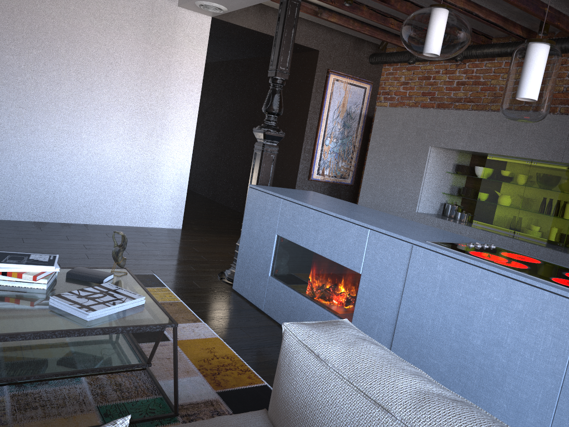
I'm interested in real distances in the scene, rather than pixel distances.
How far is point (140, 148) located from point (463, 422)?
15.9ft

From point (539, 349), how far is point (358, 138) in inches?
208

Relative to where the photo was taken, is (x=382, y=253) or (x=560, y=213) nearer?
(x=382, y=253)

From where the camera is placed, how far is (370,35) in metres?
5.85

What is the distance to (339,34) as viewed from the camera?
6401 mm

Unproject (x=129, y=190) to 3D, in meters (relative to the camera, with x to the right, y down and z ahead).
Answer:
(-1.69, -0.29, 5.39)

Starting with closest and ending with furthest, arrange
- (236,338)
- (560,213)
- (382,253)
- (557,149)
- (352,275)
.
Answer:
(382,253) < (352,275) < (236,338) < (557,149) < (560,213)

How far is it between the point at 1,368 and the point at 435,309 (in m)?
1.78

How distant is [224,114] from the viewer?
848 cm

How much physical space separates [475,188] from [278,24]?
9.84 ft

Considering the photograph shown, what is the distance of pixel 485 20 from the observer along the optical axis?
4597 mm

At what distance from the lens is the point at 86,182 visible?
5.13 meters

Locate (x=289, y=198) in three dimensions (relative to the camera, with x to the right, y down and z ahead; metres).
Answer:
(0.03, -0.12, 3.26)

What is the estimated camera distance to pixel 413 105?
638cm

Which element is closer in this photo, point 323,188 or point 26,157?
point 26,157

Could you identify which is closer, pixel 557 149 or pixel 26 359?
pixel 26 359

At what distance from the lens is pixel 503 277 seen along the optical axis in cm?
196

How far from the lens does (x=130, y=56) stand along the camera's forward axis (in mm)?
5093

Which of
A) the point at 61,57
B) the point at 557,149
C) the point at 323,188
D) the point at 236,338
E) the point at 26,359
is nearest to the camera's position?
the point at 26,359

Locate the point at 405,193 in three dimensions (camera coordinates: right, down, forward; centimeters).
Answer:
(135, -26, 547)

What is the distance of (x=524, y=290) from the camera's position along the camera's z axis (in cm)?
188

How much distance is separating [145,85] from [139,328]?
154 inches

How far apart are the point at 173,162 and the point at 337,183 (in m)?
2.36
